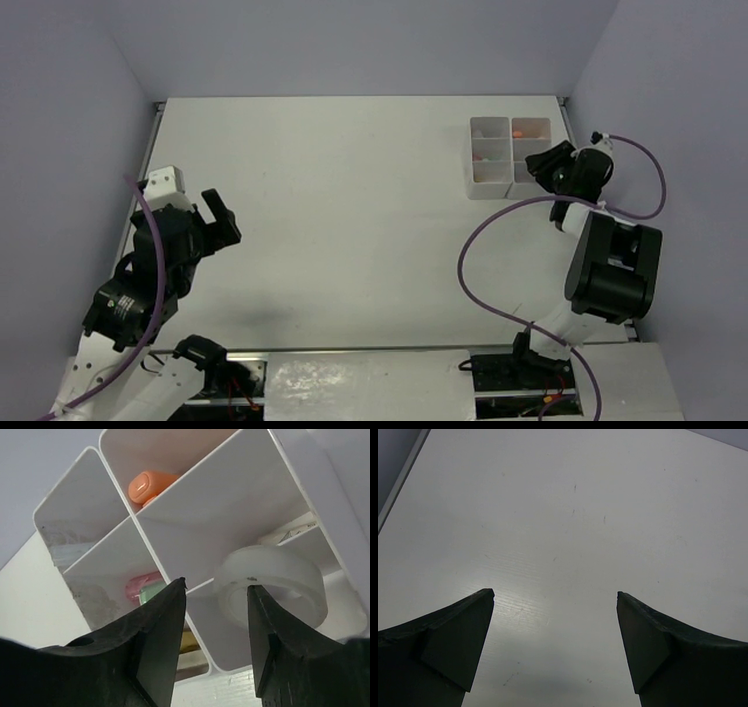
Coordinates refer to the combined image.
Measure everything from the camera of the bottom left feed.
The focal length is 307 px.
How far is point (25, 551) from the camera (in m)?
0.614
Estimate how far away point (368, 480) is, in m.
0.212
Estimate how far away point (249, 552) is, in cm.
14.3
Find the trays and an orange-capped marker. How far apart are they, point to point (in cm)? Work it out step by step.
Trays: at (205, 464), depth ≈ 15.5 cm
Orange-capped marker: at (150, 486), depth ≈ 17.2 cm
Difference in the image plane ≈ 3.3 cm
Depth difference = 17.2 − 15.5 = 1.7 cm
Distance = √(difference in the image plane² + depth difference²) = √(3.3² + 1.7²) = 3.7 cm
